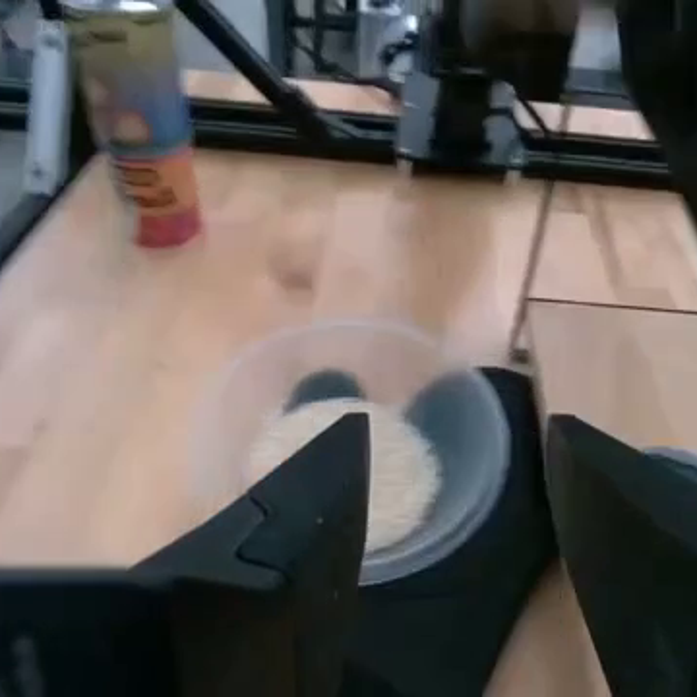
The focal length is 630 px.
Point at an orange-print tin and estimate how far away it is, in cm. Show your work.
Position in the image: (122, 41)
Edge pixels: (92, 127), (186, 113)
Size in pixels = √((186 - 92)² + (127 - 113)²) = 95 px
Physical size ≈ 6.6 cm
Distance = focal length · physical size / size in pixels = 630 · 6.6 / 95 = 43.8 cm
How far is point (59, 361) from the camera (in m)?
0.41
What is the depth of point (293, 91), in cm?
59.6
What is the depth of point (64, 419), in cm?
37.7
